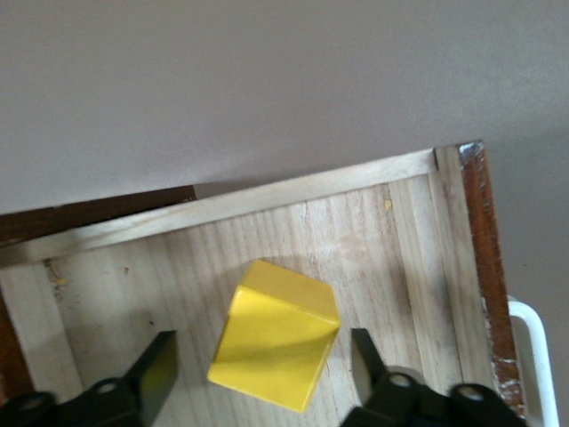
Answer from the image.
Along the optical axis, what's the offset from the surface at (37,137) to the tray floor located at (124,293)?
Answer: Approx. -12.8cm.
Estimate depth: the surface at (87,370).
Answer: Approx. 22.3cm.
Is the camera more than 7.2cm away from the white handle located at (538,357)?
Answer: Yes.
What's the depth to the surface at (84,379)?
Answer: Approx. 22.3cm.
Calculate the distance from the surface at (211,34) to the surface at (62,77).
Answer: Approx. 15.6cm.
